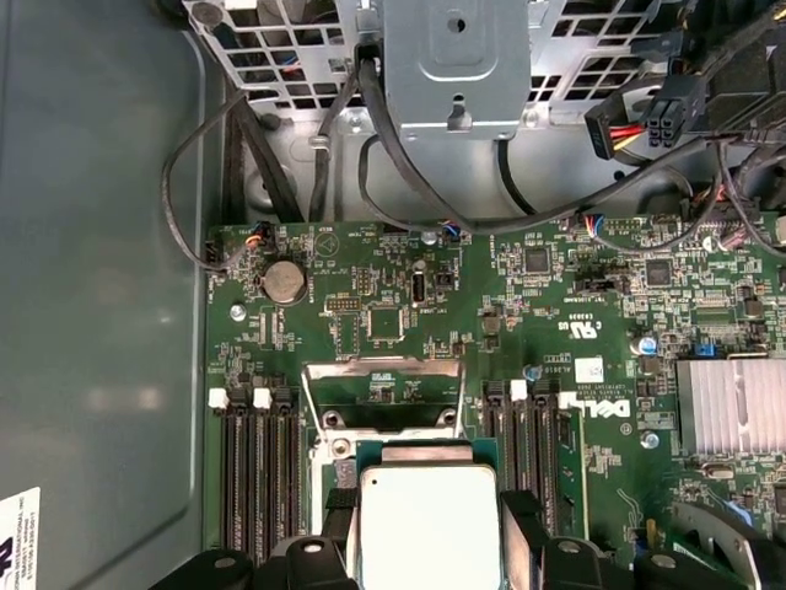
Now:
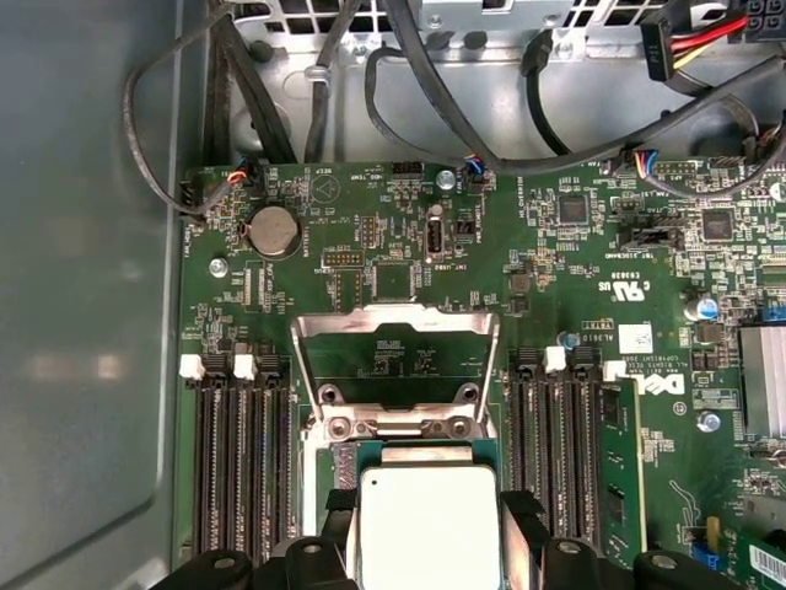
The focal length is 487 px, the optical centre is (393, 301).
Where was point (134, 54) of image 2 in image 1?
[169, 142]
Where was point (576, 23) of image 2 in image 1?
[540, 99]
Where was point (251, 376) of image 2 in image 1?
[267, 406]
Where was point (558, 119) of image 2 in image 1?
[525, 178]
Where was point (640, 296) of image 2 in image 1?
[593, 334]
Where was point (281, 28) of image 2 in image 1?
[288, 105]
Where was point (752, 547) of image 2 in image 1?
[675, 544]
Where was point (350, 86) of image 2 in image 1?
[347, 151]
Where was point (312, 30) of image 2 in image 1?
[314, 106]
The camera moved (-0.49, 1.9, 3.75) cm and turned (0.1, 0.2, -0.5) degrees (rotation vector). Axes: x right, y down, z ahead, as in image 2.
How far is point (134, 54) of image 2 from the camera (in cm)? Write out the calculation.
Same point in image 1: (169, 142)
Lens distortion: small
With the camera's turn undone = (169, 142) rotated by (-0.1, -0.2, 0.5) degrees = (168, 141)
Parallax in y = 141 - 54 = 87 px
Pixels from centre = 141 - 301 = -160 px
Depth = (focal length × move down - pixels from centre × move ahead) / parallax = (487 × 1.9 - (-160) × 3.75) / 87 = (925.3 - (-600)) / 87 = 1525.3 / 87 = 17.5 cm
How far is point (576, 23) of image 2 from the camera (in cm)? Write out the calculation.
Same point in image 1: (540, 99)
Lens distortion: small
With the camera's turn undone = (540, 99) rotated by (-0.1, -0.2, 0.5) degrees = (540, 101)
Parallax in y = 101 - 23 = 78 px
Pixels from centre = 101 - 301 = -200 px
Depth = (focal length × move down - pixels from centre × move ahead) / parallax = (487 × 1.9 - (-200) × 3.75) / 78 = (925.3 - (-750)) / 78 = 1675.3 / 78 = 21.5 cm
